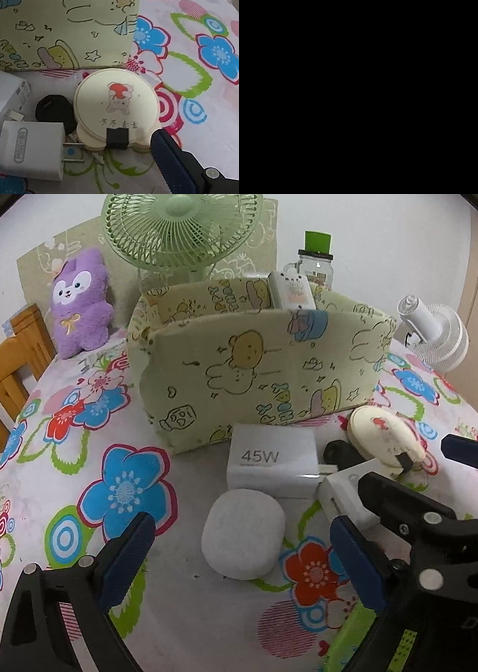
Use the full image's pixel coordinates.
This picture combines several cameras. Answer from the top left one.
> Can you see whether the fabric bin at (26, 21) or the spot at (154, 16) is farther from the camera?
the spot at (154, 16)
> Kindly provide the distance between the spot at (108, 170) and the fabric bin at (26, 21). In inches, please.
5.0 in
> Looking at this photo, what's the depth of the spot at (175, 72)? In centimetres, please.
20.7 cm
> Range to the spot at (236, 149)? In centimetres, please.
16.8 cm
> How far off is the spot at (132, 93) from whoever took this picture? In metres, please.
0.175 m
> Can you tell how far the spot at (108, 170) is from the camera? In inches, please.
5.8 in
